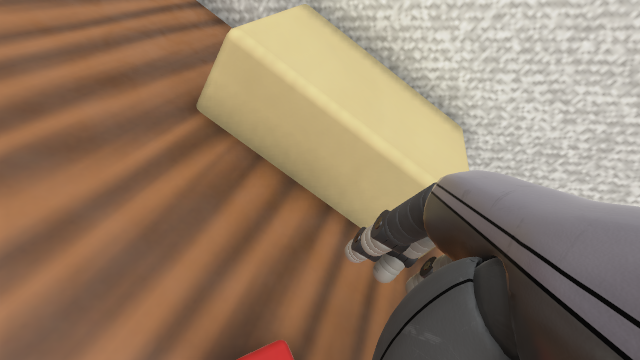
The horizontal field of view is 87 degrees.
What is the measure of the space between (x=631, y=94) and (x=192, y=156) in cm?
49.1

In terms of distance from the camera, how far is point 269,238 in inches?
10.99

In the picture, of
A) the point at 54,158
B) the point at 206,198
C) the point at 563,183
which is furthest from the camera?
the point at 563,183

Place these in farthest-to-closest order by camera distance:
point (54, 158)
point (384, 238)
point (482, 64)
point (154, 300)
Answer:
1. point (482, 64)
2. point (54, 158)
3. point (154, 300)
4. point (384, 238)

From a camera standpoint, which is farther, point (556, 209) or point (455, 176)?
point (455, 176)

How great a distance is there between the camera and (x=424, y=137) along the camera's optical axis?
364mm

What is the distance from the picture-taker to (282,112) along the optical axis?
30.8cm

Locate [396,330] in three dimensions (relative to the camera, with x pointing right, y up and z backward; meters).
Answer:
(0.018, -0.035, -0.079)

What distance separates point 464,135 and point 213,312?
0.40m

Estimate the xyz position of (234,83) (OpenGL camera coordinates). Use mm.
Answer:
(-77, 87, -305)

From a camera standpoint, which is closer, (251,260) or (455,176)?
(455,176)

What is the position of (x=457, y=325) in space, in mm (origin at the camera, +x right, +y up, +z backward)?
(27, -29, -68)

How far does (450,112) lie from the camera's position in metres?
0.46

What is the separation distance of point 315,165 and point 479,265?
256mm

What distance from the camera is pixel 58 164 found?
222mm

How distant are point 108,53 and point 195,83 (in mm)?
79

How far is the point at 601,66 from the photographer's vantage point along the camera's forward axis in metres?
0.39

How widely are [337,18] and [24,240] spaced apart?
15.61 inches

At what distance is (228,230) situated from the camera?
0.860ft

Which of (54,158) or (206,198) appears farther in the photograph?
(206,198)

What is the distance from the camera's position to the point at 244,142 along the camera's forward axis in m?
0.34

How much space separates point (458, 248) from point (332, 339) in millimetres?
190

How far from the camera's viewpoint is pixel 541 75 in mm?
412
